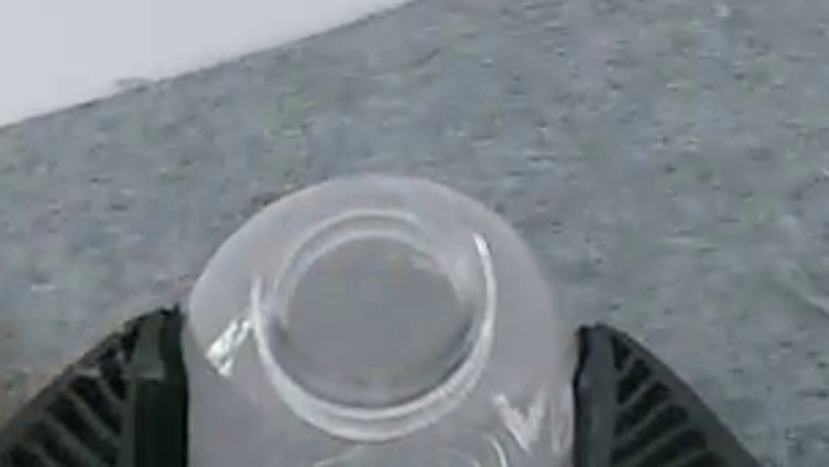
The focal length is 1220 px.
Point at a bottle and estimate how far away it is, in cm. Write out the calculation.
Pixel: (379, 348)
Endpoints: (191, 389), (569, 389)
Size in pixels = 569 − 191 = 378 px
Actual size ≈ 3.9 cm
Distance = focal length × actual size ÷ size in pixels = 1220 × 3.9 ÷ 378 = 12.6 cm
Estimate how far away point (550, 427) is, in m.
0.124
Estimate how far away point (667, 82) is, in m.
0.456
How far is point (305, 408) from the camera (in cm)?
12.2
